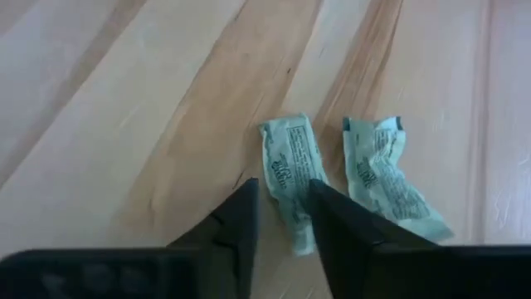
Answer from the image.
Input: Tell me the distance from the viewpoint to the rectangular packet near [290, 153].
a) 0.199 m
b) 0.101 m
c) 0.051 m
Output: b)
